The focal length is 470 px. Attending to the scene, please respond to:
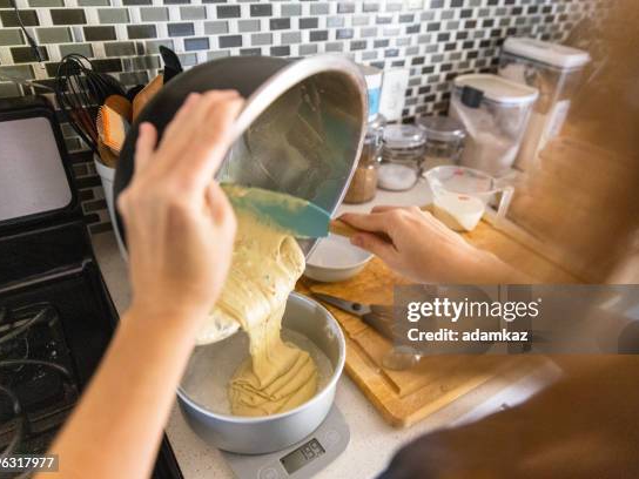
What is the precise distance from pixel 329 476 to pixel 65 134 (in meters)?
0.62

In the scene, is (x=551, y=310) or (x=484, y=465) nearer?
(x=484, y=465)

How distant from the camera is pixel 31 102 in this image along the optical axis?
643mm

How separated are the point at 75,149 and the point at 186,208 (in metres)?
0.60

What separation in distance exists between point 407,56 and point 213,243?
87cm

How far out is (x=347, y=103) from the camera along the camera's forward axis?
19.1 inches

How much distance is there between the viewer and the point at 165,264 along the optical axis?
0.27m

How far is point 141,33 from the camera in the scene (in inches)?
28.0

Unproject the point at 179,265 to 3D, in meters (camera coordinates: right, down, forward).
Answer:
(-0.08, 0.02, 0.27)

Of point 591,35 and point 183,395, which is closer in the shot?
point 591,35

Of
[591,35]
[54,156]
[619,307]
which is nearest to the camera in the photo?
[591,35]

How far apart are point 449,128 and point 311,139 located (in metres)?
0.63

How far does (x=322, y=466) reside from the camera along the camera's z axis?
1.64ft

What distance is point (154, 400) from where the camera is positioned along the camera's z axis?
10.2 inches

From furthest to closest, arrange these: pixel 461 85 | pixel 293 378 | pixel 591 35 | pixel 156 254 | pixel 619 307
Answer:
pixel 461 85 → pixel 293 378 → pixel 619 307 → pixel 591 35 → pixel 156 254

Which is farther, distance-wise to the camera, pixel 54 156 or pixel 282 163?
pixel 54 156

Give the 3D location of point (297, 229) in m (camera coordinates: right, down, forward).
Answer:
(-0.02, -0.01, 0.48)

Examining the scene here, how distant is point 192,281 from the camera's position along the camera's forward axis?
0.27 m

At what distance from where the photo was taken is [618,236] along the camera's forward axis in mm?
321

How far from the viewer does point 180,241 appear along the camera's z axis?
26cm

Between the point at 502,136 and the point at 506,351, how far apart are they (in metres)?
0.60

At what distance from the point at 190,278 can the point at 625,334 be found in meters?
0.41

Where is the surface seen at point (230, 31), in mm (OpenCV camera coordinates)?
(-147, -346, 777)
